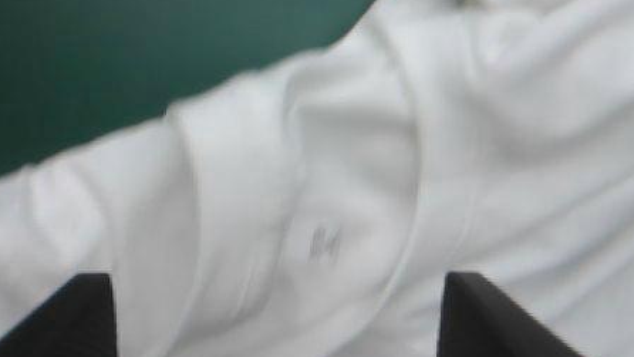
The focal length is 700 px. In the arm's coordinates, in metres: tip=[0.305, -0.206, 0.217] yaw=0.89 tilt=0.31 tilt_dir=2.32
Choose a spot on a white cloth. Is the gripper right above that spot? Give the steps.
White cloth: pixel (530, 130)
Going straight down, the gripper lands at: (265, 208)
Gap right in the picture ≈ 0.096 m
Gap up in the picture ≈ 0.023 m
Picture right, in the arm's axes = (cos(yaw), sin(yaw)) = (cos(0.89), sin(0.89)) = (0.629, 0.777)
Picture up, in the arm's axes = (-sin(yaw), cos(yaw)) = (-0.777, 0.629)
Move = gap right · picture right + gap up · picture up = 0.096 · (0.629, 0.777) + 0.023 · (-0.777, 0.629) = (0.043, 0.089) m
Target = tip + move = (0.305, -0.206) + (0.043, 0.089) = (0.348, -0.117) m
Distance to move = √(0.043² + 0.089²) = 0.099 m
Lined up (within 0.02 m)? 0.099 ≥ 0.02, so no
